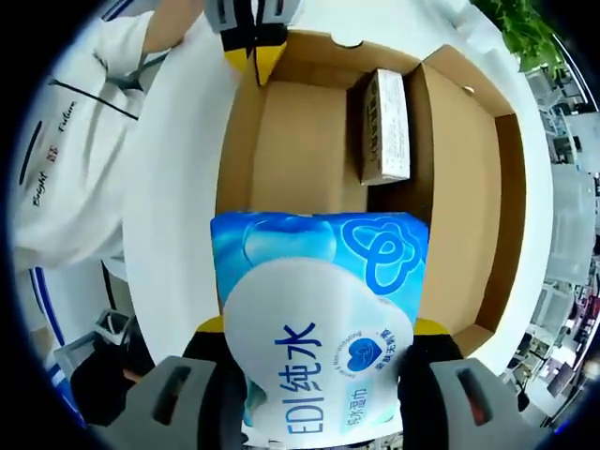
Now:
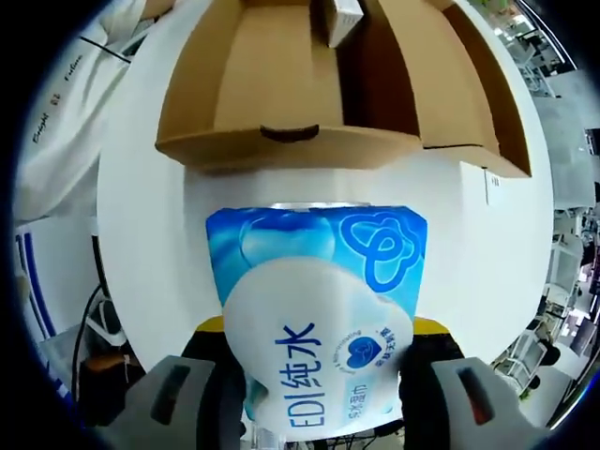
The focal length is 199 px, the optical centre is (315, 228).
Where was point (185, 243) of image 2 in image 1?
hidden
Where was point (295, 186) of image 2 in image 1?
hidden
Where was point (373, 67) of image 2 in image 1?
hidden
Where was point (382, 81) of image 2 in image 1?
hidden
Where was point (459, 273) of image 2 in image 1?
hidden
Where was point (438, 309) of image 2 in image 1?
hidden
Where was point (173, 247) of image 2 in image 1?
hidden
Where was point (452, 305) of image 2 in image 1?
hidden
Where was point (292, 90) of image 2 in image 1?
hidden
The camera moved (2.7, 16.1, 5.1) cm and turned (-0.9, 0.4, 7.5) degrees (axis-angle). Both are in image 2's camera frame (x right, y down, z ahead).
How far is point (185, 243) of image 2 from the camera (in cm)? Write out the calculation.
Same point in image 1: hidden, so can't triangulate
Estimated depth ≈ 16.6 cm
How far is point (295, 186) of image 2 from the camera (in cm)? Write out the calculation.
Same point in image 1: hidden, so can't triangulate
Estimated depth ≈ 17.7 cm
